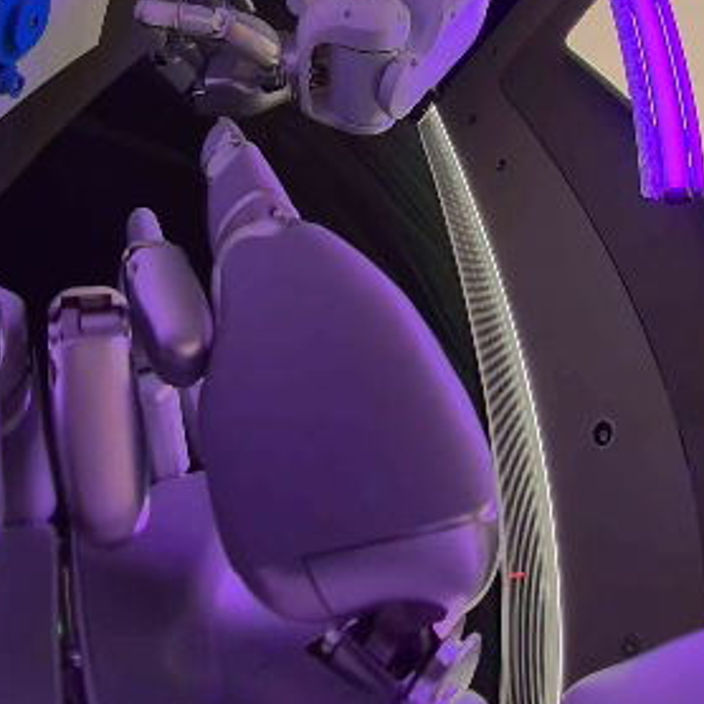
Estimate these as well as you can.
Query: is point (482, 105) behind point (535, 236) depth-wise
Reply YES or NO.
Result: YES
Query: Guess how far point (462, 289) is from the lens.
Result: 196 cm
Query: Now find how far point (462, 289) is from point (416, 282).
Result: 55 cm
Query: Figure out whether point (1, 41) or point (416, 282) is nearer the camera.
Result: Point (1, 41)
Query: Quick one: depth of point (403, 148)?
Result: 224 cm
